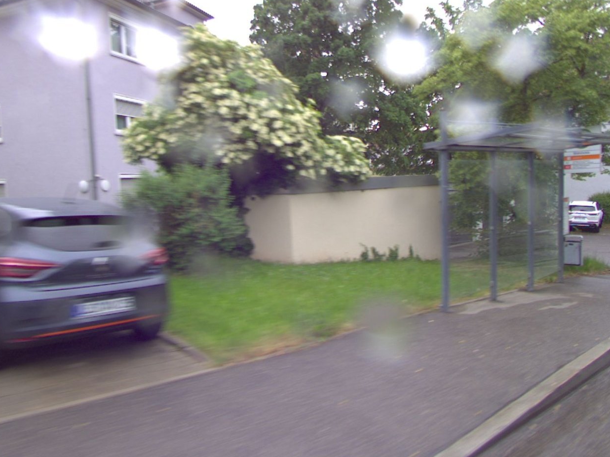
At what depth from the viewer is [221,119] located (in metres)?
9.11

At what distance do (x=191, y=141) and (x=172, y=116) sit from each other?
0.62 metres

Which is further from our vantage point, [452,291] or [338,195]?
[338,195]

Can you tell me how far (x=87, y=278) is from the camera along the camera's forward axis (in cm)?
410

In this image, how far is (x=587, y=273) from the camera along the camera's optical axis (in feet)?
38.3

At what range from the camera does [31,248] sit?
3.91m

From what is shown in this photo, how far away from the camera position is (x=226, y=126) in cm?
915

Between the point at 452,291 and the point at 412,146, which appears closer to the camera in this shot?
the point at 452,291

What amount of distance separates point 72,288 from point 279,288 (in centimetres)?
340

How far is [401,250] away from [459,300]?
17.0 feet

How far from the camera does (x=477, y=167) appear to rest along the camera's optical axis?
11.4m

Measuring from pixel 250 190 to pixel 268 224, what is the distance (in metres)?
0.98

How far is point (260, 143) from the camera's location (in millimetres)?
9325

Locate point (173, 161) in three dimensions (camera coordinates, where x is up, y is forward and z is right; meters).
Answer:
(1.36, 10.09, -2.76)

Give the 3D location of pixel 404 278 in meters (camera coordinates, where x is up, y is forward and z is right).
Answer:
(-0.82, 8.56, 1.69)

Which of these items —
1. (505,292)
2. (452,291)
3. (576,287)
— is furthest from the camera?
(576,287)

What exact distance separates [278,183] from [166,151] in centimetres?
237

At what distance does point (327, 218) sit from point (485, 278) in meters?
3.41

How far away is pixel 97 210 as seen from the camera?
438 centimetres

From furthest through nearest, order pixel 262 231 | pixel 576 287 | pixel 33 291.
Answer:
pixel 262 231, pixel 576 287, pixel 33 291

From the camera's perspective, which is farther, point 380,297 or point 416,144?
point 416,144

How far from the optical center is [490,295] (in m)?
8.38

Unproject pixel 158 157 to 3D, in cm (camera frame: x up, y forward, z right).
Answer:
(137, 951, -290)
